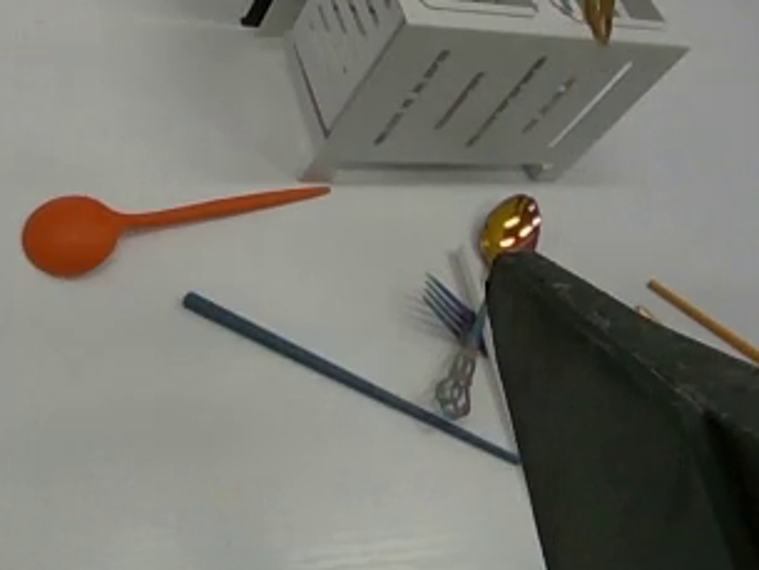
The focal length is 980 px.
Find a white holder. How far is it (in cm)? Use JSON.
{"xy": [479, 28], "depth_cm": 46.5}
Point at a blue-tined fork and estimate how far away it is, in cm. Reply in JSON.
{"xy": [454, 307], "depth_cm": 52.8}
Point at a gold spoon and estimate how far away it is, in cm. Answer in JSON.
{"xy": [508, 227], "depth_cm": 55.8}
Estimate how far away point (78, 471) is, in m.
0.404
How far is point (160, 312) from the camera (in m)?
0.462
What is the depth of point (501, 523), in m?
0.463
